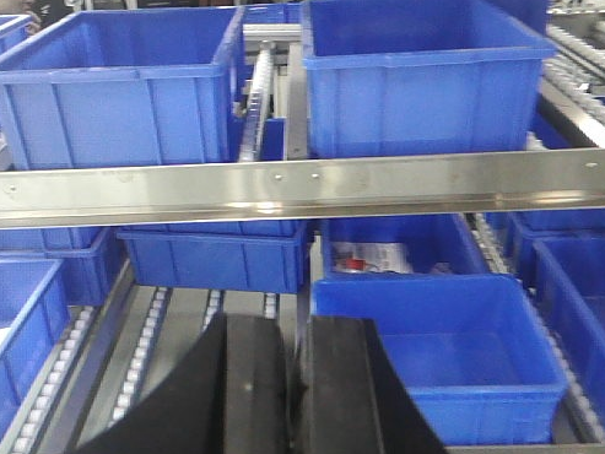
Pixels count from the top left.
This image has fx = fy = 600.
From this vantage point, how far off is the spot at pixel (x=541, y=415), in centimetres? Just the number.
108.3
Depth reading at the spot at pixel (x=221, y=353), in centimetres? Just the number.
10.2
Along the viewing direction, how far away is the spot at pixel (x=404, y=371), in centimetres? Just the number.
124.7
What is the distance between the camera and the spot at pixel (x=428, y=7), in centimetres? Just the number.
116.5
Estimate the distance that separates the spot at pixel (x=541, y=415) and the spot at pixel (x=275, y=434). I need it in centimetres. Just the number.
111.7
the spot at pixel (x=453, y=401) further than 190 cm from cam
No
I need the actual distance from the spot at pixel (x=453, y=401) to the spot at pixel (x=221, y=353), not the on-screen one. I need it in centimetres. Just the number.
102.6
